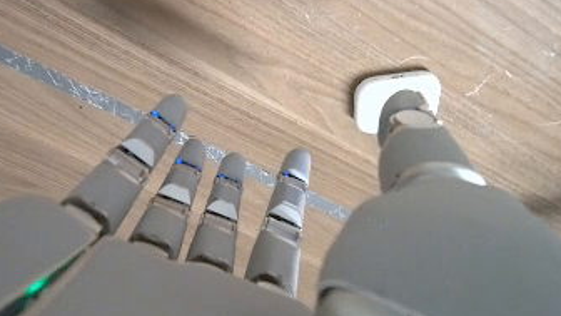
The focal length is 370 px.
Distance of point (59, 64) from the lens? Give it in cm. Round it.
30 cm
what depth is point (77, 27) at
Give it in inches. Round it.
11 in
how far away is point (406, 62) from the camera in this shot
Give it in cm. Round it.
29 cm
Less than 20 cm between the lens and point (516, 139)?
no
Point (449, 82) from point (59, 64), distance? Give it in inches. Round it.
12 in
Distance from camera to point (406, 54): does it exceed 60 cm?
no
